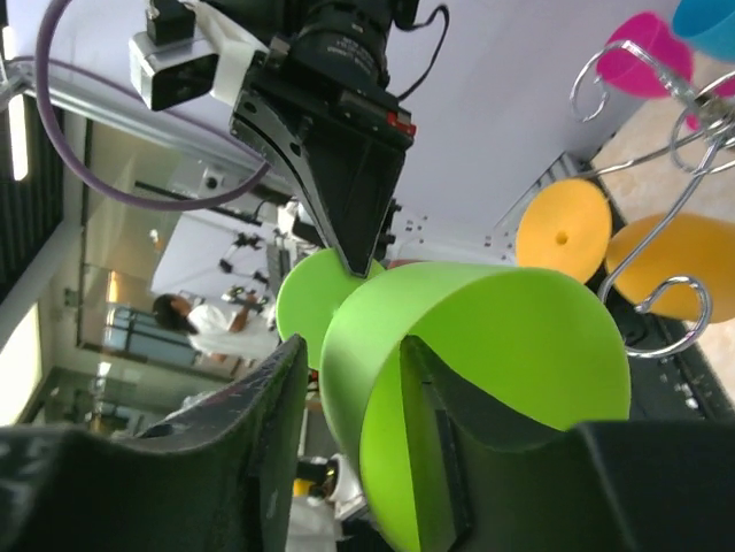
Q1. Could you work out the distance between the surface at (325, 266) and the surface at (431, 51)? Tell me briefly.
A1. The surface at (325, 266) and the surface at (431, 51) are 22.9 inches apart.

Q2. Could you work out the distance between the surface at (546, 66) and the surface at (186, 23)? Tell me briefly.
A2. The surface at (546, 66) and the surface at (186, 23) are 25.7 inches apart.

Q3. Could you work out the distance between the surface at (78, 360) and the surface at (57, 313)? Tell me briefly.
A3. The surface at (78, 360) and the surface at (57, 313) are 19.1 inches apart.

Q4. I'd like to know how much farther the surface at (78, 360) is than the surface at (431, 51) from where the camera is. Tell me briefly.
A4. The depth of the surface at (78, 360) exceeds that of the surface at (431, 51) by 131.1 inches.

